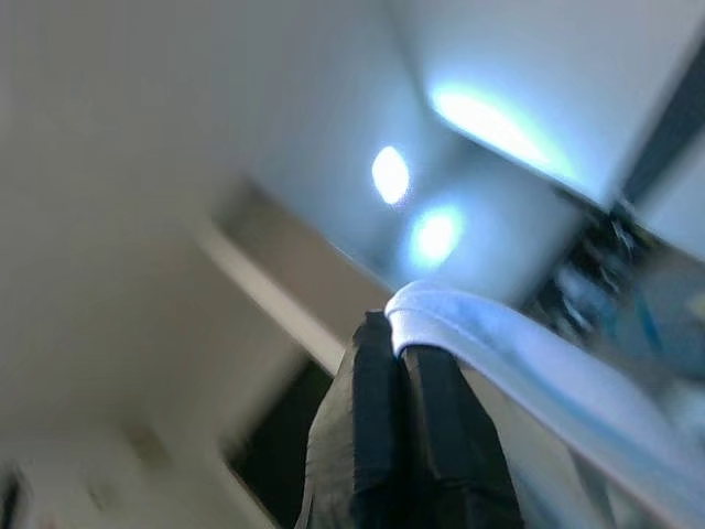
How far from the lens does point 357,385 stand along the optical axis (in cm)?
7.2

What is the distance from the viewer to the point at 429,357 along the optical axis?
0.079 metres

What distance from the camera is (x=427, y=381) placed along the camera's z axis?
7.2 cm

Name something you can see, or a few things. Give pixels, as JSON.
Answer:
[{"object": "white cloth", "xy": [519, 353]}]

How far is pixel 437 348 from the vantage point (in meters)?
0.083

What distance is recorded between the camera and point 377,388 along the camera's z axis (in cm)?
7.2

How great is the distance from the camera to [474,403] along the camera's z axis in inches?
2.83

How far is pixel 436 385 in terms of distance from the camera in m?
0.071
